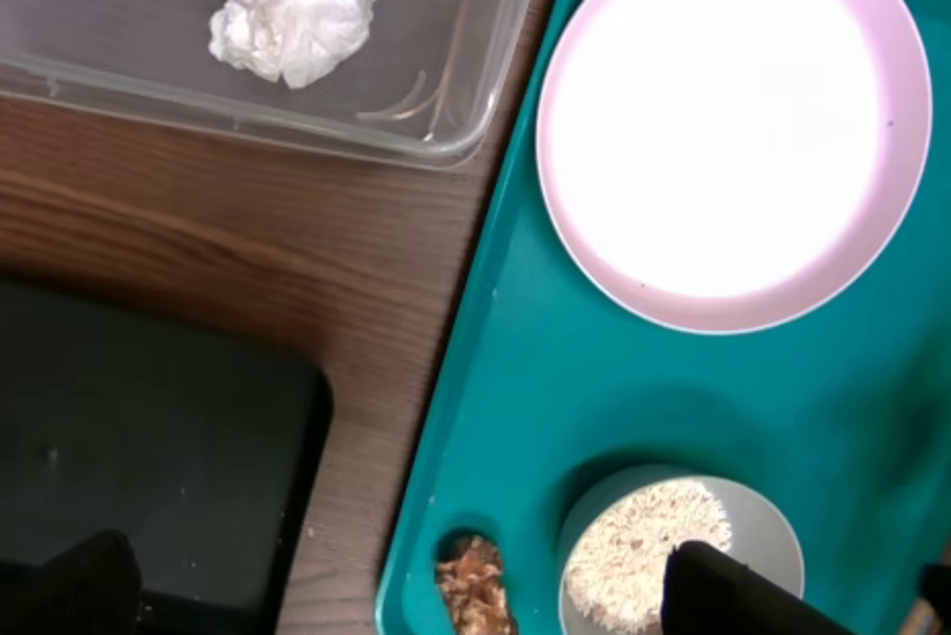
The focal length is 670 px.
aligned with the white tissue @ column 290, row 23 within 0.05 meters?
No.

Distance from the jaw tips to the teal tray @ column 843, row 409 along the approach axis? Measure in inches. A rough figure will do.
9 inches.

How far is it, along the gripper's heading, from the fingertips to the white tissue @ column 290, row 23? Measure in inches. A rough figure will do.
9 inches.

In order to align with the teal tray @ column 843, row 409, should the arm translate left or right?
Right.

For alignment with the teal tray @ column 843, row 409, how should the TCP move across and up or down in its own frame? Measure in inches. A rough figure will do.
9 inches right and 5 inches down.

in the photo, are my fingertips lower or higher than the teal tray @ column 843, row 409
Lower.

